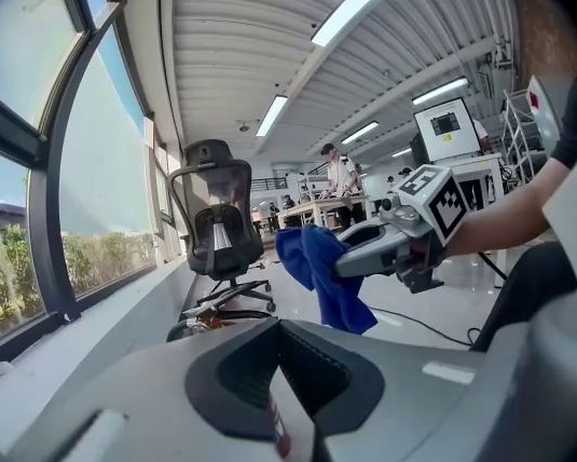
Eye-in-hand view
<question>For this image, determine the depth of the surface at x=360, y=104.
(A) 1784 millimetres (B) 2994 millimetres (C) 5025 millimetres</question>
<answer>B</answer>
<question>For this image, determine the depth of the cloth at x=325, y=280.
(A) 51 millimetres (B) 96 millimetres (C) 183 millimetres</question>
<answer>C</answer>
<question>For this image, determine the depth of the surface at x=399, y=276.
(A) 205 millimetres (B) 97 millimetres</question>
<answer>A</answer>
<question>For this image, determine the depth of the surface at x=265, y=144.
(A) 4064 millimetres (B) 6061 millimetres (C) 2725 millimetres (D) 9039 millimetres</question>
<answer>A</answer>
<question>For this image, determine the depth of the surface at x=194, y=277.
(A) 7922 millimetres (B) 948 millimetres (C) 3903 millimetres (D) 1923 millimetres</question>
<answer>D</answer>
